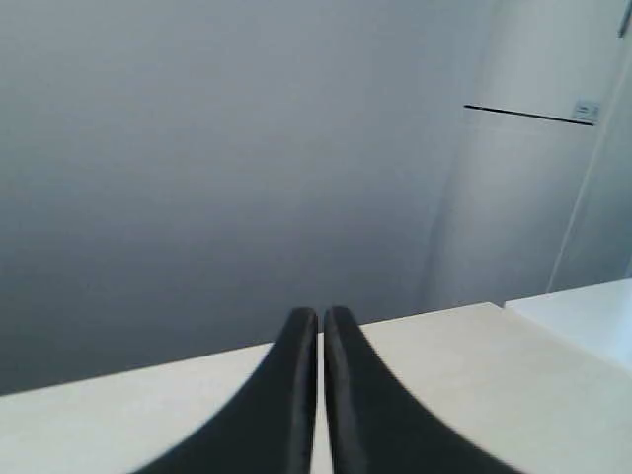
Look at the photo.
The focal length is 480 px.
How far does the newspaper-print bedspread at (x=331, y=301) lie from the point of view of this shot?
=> not in the image
